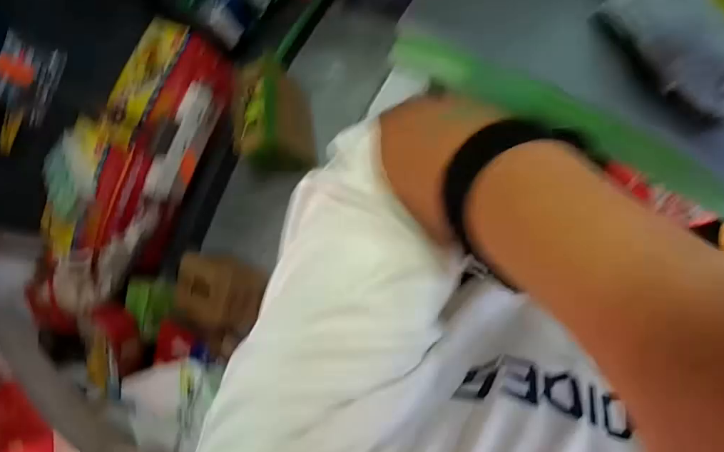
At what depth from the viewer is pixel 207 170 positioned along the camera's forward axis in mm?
1544

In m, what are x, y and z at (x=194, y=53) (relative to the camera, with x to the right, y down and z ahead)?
(-0.575, -0.543, 1.276)

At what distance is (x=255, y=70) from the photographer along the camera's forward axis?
1.310 meters

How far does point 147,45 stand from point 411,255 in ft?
4.639

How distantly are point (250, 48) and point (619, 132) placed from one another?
143.5 cm

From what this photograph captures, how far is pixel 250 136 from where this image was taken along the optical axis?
1368 mm

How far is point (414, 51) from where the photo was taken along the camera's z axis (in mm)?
400

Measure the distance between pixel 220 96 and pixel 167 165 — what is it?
0.309m

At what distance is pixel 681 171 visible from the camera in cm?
32.4

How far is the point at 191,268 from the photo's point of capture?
1.378 metres

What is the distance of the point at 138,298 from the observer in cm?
141.9

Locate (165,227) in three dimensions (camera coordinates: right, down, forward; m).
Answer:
(-0.708, -0.005, 1.446)

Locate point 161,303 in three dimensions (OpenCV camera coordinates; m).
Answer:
(-0.747, 0.257, 1.465)

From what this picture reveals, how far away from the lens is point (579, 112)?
0.362 meters

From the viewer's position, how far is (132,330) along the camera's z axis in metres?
1.348
